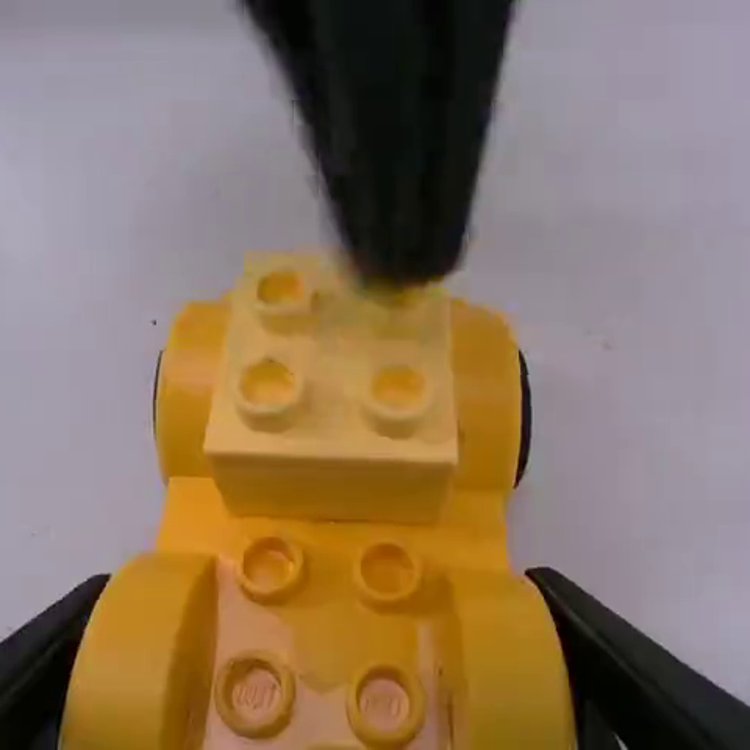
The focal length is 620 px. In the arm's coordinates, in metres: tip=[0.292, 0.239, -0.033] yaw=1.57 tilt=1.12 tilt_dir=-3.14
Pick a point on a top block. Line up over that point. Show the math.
Top block: pixel (333, 430)
Where the gripper would land: (325, 606)
Gap right in the picture ≈ 0.001 m
Gap up in the picture ≈ 0.013 m
Picture right, in the arm's axes = (cos(yaw), sin(yaw)) = (cos(1.57), sin(1.57)) = (0.001, 1.000)
Picture up, in the arm's axes = (-sin(yaw), cos(yaw)) = (-1.000, 0.001)
Move = gap right * picture right + gap up * picture up = 0.001 * (0.001, 1.000) + 0.013 * (-1.000, 0.001) = (-0.013, 0.001) m
Target = tip + move = (0.292, 0.239) + (-0.013, 0.001) = (0.279, 0.240) m
Distance to move = sqrt((-0.013)^2 + 0.001^2) = 0.013 m
Lined up already (within 0.02 m)? 0.013 < 0.02, so yes
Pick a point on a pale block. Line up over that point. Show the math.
Pale block: pixel (333, 463)
Where the gripper would land: (325, 606)
Gap right in the picture ≈ 0.001 m
Gap up in the picture ≈ 0.009 m
Picture right, in the arm's axes = (cos(yaw), sin(yaw)) = (cos(1.57), sin(1.57)) = (0.001, 1.000)
Picture up, in the arm's axes = (-sin(yaw), cos(yaw)) = (-1.000, 0.001)
Move = gap right * picture right + gap up * picture up = 0.001 * (0.001, 1.000) + 0.009 * (-1.000, 0.001) = (-0.009, 0.001) m
Target = tip + move = (0.292, 0.239) + (-0.009, 0.001) = (0.283, 0.240) m
Distance to move = sqrt((-0.009)^2 + 0.001^2) = 0.009 m
Lined up already (within 0.02 m)? 0.009 < 0.02, so yes
